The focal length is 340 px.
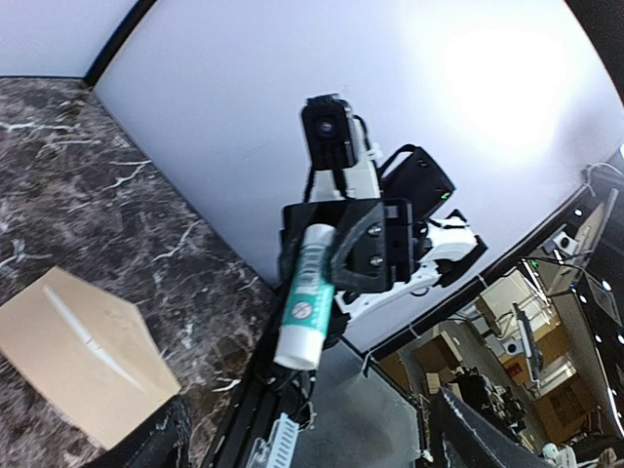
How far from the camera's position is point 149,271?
18.64 inches

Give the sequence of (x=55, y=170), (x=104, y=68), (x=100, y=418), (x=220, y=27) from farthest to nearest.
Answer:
(x=104, y=68) → (x=220, y=27) → (x=55, y=170) → (x=100, y=418)

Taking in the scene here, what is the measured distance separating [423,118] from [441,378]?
332.0 cm

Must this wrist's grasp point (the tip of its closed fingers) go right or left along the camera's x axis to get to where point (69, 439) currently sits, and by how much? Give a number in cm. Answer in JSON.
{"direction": "left", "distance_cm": 23.0}

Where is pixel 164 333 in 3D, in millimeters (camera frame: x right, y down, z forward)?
(-192, 136, 420)

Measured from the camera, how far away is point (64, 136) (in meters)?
0.479

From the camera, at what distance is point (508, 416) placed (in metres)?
2.745

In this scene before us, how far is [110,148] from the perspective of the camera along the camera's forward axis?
22.58 inches

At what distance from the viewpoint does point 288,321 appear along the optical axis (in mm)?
162

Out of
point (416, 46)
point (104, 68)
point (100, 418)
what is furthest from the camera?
point (104, 68)

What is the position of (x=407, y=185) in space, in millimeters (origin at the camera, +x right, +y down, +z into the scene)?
(96, -46, 299)

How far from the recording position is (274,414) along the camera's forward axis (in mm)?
470

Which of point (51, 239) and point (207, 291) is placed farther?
point (207, 291)

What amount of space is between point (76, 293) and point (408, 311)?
0.683 m

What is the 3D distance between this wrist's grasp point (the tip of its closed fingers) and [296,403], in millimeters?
491

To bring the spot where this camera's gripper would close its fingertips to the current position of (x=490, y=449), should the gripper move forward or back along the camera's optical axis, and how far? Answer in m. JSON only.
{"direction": "back", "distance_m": 0.036}

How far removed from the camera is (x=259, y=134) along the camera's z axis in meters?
0.682

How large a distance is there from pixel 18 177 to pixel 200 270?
0.346 meters

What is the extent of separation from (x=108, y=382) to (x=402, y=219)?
34.4cm

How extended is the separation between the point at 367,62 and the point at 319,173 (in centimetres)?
47.4

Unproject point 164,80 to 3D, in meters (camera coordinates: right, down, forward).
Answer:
(-0.324, -0.358, 0.674)

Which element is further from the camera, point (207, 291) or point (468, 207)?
point (468, 207)

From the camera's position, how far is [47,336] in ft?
0.905

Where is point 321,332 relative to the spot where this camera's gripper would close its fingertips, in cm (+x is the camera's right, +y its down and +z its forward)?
(0.6, -0.6, 6.8)

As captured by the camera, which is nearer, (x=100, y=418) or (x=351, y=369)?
(x=100, y=418)

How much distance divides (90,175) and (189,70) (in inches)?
13.20

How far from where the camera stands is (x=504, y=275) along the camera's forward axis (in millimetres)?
677
